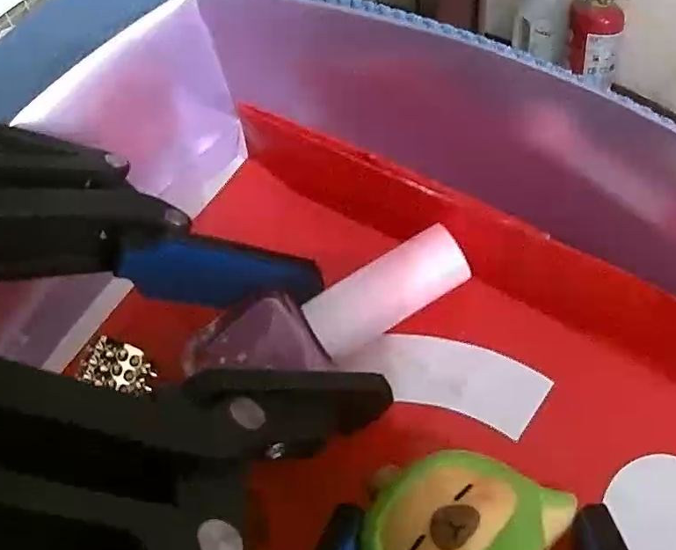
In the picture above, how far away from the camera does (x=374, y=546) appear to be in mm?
97

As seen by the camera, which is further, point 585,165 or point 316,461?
point 316,461

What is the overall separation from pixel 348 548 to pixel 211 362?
2.40 inches

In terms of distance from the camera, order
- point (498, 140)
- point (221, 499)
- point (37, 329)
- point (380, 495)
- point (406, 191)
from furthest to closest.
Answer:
point (37, 329) → point (406, 191) → point (498, 140) → point (380, 495) → point (221, 499)

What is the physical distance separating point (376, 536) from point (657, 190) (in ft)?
0.31

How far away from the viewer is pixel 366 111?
0.513 ft

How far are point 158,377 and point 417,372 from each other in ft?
0.24

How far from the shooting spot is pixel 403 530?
9.5 centimetres

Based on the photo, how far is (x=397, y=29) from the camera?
0.421ft

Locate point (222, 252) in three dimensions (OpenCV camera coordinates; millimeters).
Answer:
(-29, -6, 133)

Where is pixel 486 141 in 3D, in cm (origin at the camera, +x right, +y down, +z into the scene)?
(3.6, -3.5, 13.0)

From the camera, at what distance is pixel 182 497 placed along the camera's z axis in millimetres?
76

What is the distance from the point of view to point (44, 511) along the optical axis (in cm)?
5.7

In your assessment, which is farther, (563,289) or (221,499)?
(563,289)

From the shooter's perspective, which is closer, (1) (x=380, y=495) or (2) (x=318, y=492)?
(1) (x=380, y=495)

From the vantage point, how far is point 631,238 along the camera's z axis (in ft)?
0.37

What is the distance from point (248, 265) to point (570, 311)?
0.09 meters

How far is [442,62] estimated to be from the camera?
0.409ft

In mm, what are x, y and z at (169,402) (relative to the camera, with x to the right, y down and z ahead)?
(-29, 20, 85)

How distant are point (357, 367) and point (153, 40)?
0.445 feet

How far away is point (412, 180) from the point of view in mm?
147

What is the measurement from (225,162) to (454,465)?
155 mm

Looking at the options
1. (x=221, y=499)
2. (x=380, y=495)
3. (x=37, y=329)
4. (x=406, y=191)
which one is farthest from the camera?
(x=37, y=329)
